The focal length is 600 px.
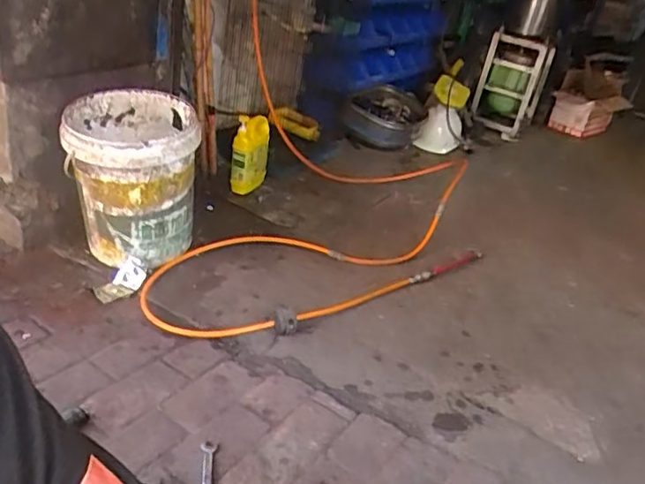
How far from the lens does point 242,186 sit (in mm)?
1858

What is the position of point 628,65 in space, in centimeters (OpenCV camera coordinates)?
(131.1, -75.4, 255.0)

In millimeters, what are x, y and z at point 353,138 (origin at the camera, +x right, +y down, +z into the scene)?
(124, -417, 2397)

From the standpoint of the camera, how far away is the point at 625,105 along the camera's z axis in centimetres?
255.7

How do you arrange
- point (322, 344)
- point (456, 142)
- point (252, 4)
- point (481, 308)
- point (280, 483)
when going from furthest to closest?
point (456, 142) → point (252, 4) → point (481, 308) → point (322, 344) → point (280, 483)

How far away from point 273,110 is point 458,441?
1.24 meters

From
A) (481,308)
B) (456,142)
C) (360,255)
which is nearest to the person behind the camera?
(481,308)

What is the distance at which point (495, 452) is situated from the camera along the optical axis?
3.664 ft

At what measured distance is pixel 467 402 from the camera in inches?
47.28

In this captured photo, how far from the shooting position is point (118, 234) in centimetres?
140.2

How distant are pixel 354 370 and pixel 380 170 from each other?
46.46 inches

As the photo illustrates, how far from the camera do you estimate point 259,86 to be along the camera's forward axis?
7.086 ft

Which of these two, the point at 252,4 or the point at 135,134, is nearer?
the point at 135,134

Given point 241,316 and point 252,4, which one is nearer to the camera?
point 241,316

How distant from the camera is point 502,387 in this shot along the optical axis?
1253mm

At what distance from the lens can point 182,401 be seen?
115.9 centimetres

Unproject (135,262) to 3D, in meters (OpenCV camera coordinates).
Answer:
(-0.453, 0.050, 1.445)

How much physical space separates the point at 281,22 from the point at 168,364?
137.7cm

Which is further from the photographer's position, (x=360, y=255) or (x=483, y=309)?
(x=360, y=255)

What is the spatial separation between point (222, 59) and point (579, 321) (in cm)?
157.8

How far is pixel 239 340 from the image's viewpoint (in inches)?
51.48

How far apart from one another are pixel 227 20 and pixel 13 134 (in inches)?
41.91

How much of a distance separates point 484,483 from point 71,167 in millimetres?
1098
